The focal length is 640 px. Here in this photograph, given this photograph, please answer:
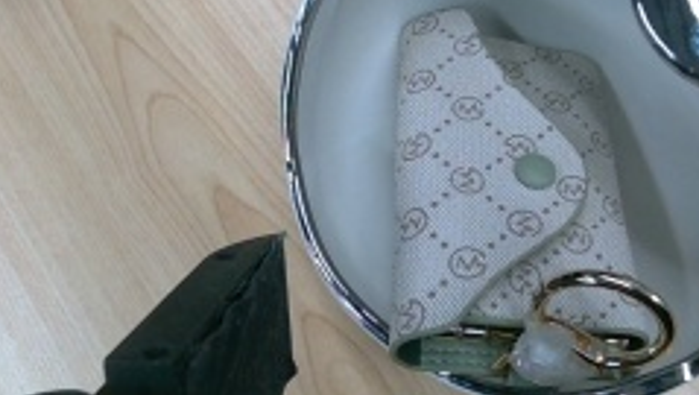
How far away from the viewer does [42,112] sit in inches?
10.03

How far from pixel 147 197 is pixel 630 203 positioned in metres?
0.169

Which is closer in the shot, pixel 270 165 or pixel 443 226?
pixel 443 226

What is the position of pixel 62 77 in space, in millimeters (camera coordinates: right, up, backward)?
(-104, 44, -256)

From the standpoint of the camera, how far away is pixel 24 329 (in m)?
0.243

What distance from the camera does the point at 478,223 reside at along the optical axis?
147 millimetres

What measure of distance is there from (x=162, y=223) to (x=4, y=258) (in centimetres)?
5.7

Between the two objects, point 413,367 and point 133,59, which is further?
point 133,59

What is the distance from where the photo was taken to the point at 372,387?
0.735ft

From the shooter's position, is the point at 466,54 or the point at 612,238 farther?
the point at 466,54

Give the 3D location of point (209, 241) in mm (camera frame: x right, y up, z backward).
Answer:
(-49, -16, -239)

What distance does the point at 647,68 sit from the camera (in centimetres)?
18.0

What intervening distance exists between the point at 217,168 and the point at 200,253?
0.103 feet

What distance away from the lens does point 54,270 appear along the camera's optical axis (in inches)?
9.66

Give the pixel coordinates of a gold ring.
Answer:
(606, 314)

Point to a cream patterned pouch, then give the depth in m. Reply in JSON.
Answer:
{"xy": [495, 182], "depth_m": 0.155}

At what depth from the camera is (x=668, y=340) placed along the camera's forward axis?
0.116 m

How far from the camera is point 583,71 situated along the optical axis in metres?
0.193

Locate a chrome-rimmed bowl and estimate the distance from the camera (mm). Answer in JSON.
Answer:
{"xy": [314, 103], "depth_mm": 173}
